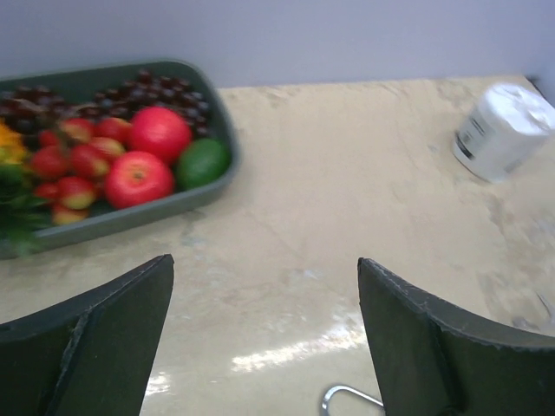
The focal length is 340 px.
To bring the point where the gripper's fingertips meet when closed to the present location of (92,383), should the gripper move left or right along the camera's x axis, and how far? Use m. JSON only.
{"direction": "left", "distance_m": 0.040}

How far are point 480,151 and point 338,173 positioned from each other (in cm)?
23.1

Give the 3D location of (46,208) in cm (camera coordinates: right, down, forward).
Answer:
(-26.8, -0.3, 37.9)

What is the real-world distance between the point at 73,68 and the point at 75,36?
0.042m

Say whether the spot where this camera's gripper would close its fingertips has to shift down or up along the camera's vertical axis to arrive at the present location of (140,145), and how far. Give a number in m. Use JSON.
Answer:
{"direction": "up", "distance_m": 0.106}

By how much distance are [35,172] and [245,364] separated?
31.8 centimetres

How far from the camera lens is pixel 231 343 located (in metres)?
0.373

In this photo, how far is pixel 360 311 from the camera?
414mm

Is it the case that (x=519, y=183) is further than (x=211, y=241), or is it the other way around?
(x=519, y=183)

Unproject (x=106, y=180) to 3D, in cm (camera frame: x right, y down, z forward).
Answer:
(-20.3, -3.4, 38.5)

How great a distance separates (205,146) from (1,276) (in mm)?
273

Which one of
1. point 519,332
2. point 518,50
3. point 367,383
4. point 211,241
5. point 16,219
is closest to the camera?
point 519,332

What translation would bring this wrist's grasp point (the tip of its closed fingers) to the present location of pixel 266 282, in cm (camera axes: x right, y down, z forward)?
(-1.2, 6.3, 26.8)

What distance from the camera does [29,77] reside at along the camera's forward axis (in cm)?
44.3

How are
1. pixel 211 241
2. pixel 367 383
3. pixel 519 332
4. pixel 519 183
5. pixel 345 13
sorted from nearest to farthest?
pixel 519 332 → pixel 367 383 → pixel 211 241 → pixel 345 13 → pixel 519 183

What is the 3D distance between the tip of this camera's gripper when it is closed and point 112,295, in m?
0.065

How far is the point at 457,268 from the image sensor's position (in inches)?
18.36

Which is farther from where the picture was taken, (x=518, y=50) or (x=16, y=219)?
(x=518, y=50)

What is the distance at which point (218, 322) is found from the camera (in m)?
0.383

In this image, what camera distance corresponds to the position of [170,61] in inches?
19.84

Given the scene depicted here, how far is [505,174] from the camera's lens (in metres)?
0.548

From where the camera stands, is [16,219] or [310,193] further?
[310,193]

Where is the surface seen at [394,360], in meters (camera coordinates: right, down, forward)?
(0.034, 0.045, 0.101)

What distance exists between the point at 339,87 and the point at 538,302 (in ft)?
1.534

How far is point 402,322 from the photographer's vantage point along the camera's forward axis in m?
0.095

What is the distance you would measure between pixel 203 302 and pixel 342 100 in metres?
0.431

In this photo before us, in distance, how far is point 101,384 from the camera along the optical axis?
0.089 meters
